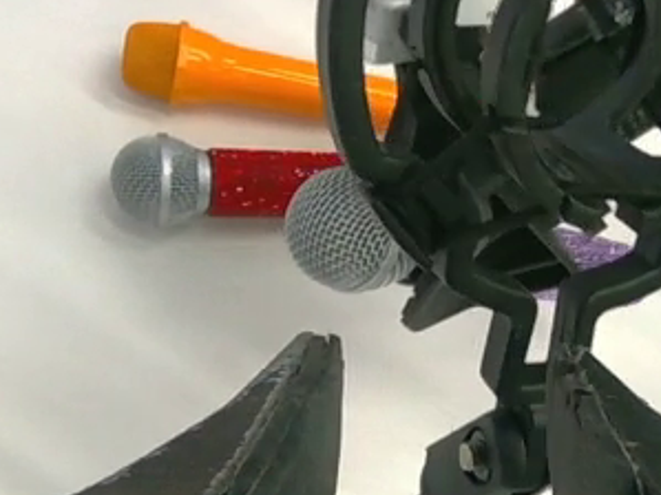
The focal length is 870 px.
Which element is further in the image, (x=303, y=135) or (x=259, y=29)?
(x=259, y=29)

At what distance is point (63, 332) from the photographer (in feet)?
1.533

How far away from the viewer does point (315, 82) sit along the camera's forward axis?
1.790 ft

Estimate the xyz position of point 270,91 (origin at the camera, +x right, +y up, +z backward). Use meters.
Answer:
(-0.035, 0.095, -0.541)

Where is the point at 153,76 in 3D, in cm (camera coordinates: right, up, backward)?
(-10.0, 9.9, -52.2)

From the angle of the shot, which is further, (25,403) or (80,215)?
(80,215)

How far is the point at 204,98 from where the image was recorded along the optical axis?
535 mm

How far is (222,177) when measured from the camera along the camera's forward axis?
1.599ft

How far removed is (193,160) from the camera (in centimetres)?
48.4

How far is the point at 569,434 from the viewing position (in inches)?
4.52

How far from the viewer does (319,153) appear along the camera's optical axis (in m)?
0.516

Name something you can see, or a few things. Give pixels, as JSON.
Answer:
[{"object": "stand", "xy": [505, 423]}]

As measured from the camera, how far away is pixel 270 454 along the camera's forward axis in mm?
94

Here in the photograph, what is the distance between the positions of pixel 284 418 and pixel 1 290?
0.400m

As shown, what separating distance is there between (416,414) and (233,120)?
21.5 centimetres

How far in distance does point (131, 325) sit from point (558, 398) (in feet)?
1.239

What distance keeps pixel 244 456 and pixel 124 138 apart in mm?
461
